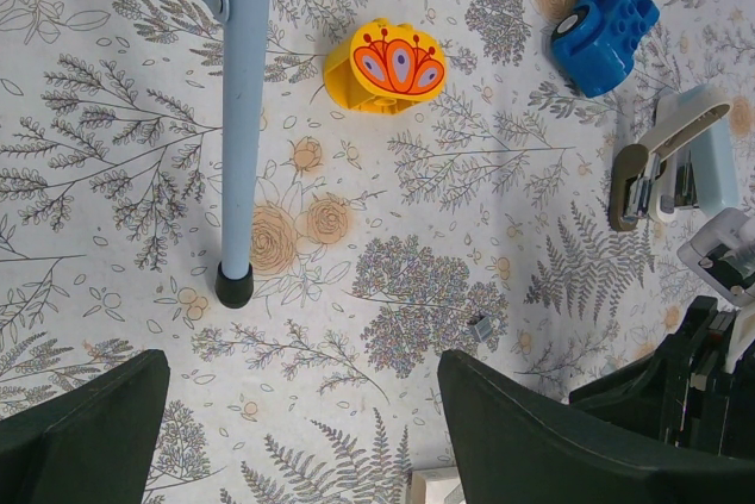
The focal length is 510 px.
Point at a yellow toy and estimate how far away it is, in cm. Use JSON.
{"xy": [386, 67], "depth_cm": 27.6}
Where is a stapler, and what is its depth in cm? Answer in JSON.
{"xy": [673, 170], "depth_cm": 40.4}
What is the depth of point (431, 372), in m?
0.339
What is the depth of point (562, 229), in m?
0.387
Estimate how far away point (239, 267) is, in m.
0.243
